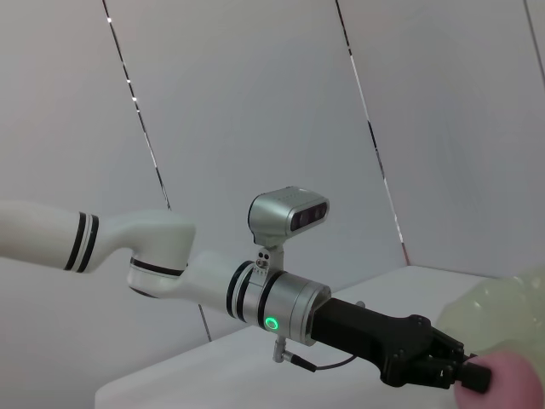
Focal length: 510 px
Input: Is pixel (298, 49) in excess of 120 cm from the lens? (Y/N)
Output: N
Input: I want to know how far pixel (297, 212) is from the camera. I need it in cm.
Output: approx. 45.2 cm
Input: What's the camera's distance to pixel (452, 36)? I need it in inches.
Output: approx. 27.9 in
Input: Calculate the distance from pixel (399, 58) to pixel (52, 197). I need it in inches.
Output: approx. 23.3 in
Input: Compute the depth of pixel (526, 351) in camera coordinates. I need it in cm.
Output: approx. 43.7 cm
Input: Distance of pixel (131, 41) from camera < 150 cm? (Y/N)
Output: Y
